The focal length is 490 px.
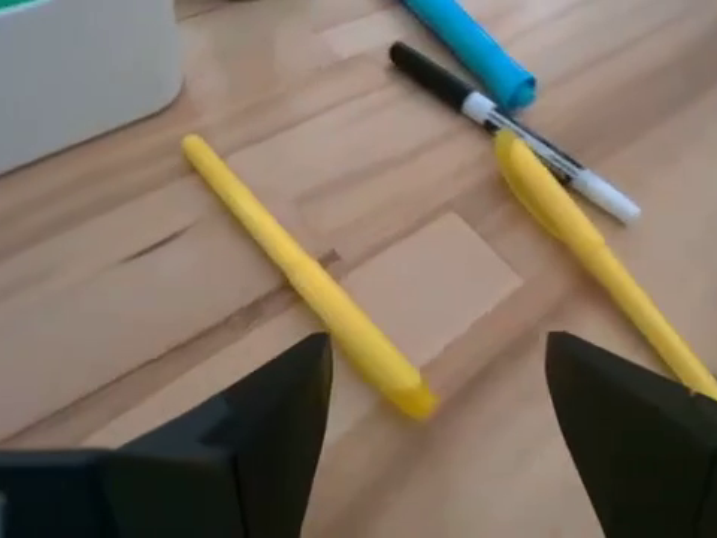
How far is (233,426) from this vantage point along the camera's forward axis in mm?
66

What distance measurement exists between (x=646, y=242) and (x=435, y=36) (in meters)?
0.147

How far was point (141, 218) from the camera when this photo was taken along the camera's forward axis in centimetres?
17.5

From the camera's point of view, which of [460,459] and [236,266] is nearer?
[460,459]

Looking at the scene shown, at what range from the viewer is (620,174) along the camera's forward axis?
215 millimetres

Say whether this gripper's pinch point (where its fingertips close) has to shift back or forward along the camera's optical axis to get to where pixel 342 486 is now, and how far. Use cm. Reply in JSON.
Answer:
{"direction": "forward", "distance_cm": 2.9}

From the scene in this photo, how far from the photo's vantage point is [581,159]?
217mm

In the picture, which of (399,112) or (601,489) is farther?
(399,112)

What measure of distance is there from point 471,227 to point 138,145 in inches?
5.17

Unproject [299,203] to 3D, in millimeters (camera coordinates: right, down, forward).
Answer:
(-22, -24, 185)

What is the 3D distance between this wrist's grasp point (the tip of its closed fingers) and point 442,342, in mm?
56

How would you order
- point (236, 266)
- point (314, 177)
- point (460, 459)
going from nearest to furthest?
point (460, 459) < point (236, 266) < point (314, 177)

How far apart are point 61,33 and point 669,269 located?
0.235m

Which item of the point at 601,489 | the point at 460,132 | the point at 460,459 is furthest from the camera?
the point at 460,132

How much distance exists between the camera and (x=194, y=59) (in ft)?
0.716

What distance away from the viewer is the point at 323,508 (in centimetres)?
13.4

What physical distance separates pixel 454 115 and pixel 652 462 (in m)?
0.183

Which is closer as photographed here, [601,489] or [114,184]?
[601,489]

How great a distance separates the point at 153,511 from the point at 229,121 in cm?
18.1

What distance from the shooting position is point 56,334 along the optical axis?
151 millimetres

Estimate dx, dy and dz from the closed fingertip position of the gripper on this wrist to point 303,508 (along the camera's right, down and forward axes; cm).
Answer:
(-2.9, 2.3, -2.0)

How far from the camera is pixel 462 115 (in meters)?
0.221

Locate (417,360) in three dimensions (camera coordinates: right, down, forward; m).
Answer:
(0.020, 0.030, 0.159)

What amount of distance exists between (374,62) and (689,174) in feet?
0.532

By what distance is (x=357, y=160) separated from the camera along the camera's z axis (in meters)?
0.199

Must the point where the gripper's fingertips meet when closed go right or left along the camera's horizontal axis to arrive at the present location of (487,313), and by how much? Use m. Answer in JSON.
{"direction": "right", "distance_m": 0.027}

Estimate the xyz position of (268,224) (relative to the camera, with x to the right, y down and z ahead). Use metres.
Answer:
(-0.030, -0.015, 0.168)
